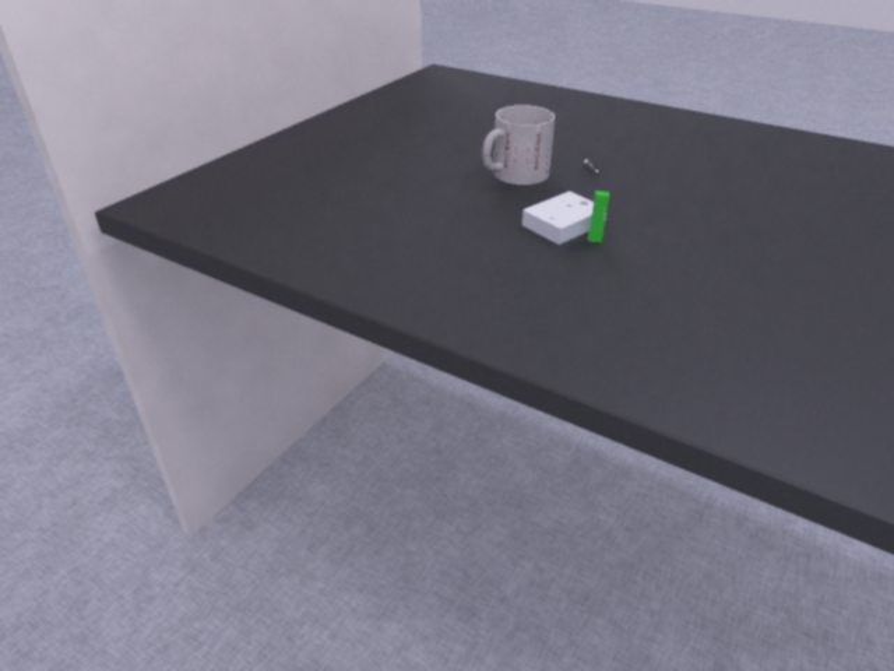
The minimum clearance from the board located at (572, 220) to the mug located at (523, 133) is 7 centimetres.
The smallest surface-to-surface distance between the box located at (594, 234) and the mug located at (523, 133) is 15 centimetres.
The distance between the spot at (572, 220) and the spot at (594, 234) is 3 centimetres.
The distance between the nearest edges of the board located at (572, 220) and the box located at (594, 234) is 1 centimetre.
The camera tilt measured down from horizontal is 37 degrees.
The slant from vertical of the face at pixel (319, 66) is 0 degrees.
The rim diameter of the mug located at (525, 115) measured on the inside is 7 centimetres.
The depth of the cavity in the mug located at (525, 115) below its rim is 7 centimetres.
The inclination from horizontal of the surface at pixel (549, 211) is 0 degrees.
